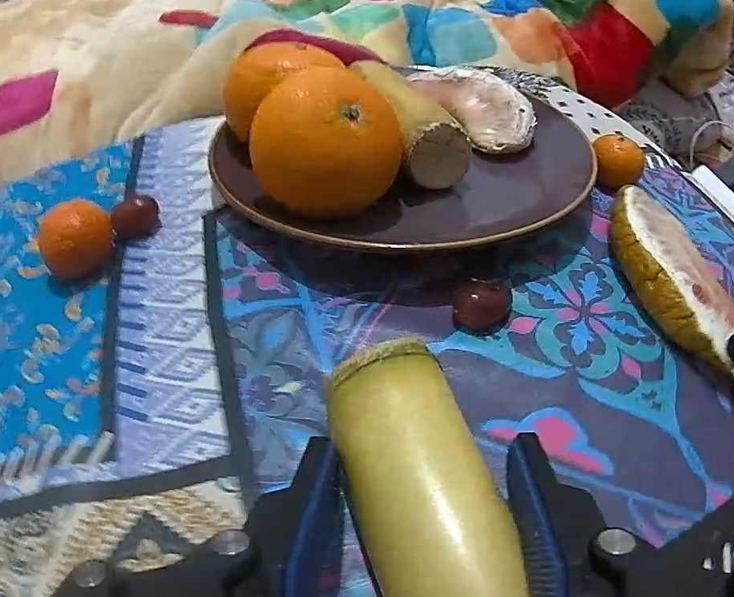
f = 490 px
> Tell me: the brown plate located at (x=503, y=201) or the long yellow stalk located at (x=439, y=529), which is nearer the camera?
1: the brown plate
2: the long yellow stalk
2
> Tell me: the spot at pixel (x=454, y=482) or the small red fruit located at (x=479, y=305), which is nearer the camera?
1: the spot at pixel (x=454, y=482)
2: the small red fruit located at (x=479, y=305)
1
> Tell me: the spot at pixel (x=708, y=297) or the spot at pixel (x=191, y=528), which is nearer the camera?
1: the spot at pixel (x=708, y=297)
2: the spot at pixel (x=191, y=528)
2
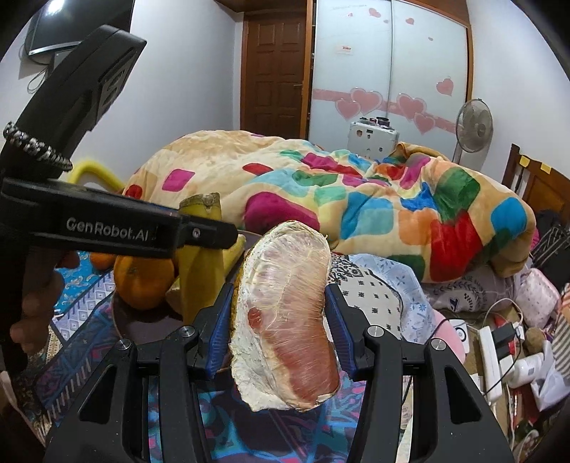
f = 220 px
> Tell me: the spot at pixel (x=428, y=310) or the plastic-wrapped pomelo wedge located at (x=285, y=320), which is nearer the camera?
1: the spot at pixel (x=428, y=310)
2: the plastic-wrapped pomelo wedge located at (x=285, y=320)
2
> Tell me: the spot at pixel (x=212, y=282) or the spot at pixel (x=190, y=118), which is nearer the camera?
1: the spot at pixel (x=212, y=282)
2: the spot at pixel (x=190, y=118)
1
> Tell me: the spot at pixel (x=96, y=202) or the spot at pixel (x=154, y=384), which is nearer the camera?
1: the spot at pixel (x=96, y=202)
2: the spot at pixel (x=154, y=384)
1
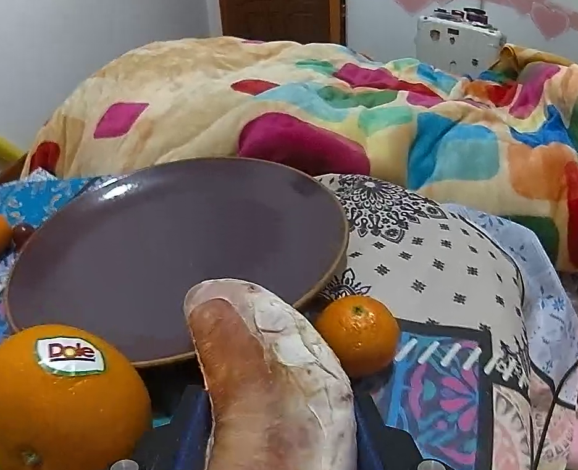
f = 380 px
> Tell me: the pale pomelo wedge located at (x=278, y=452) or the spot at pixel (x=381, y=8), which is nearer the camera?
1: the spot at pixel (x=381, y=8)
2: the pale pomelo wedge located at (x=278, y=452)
2
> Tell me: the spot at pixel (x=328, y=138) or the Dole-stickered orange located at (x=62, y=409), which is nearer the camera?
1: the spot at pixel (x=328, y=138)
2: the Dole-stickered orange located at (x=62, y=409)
2
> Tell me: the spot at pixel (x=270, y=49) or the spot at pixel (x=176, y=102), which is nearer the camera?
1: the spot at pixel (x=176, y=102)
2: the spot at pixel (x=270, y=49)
1
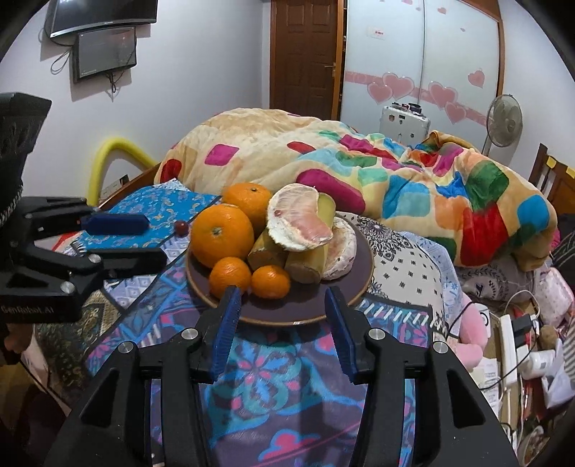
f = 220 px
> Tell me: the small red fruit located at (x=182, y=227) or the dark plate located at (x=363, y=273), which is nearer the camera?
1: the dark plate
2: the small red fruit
1
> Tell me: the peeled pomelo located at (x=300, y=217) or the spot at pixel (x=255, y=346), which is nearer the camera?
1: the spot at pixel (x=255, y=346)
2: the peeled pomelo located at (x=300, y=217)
1
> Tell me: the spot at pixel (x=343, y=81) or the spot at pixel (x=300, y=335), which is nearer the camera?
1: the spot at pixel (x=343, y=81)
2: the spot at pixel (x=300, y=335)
2
